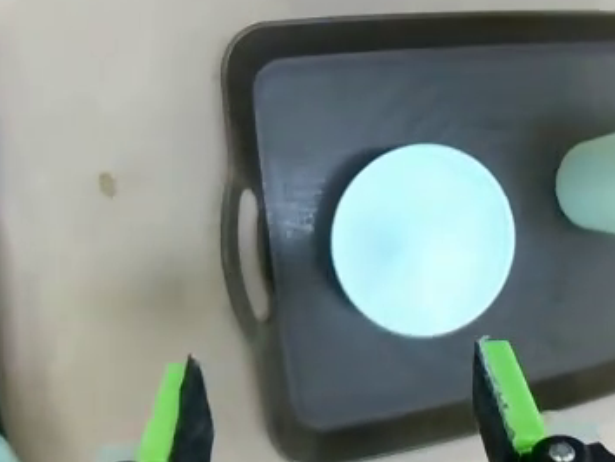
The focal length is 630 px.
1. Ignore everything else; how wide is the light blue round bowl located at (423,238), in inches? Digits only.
4.5
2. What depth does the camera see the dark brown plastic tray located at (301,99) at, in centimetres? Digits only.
41.0
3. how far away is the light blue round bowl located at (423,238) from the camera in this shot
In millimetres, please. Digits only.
375
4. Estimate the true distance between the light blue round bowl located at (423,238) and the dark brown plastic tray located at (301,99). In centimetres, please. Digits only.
12.3
